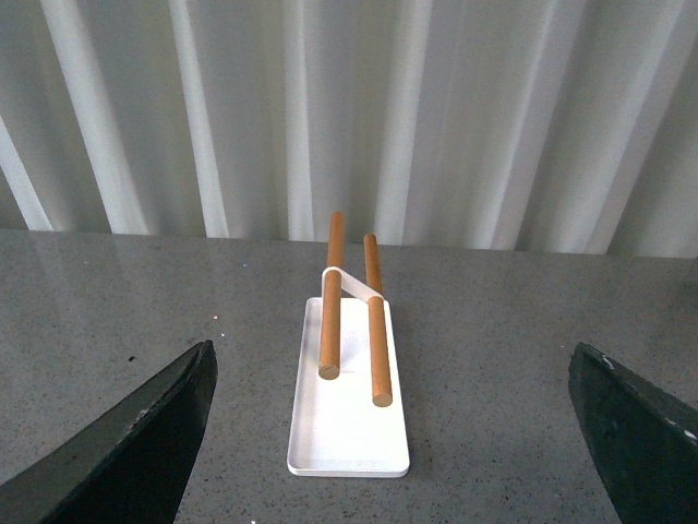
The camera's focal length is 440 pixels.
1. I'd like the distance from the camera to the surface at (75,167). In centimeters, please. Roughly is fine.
The surface at (75,167) sits about 71 cm away.
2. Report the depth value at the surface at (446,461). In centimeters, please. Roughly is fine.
38 cm, roughly.
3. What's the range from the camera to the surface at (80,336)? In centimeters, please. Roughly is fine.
The camera is 51 cm from the surface at (80,336).
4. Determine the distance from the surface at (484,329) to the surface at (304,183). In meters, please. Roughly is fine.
Approximately 0.34 m.
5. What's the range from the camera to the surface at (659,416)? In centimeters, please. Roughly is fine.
The depth is 7 cm.
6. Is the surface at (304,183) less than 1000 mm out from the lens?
Yep.
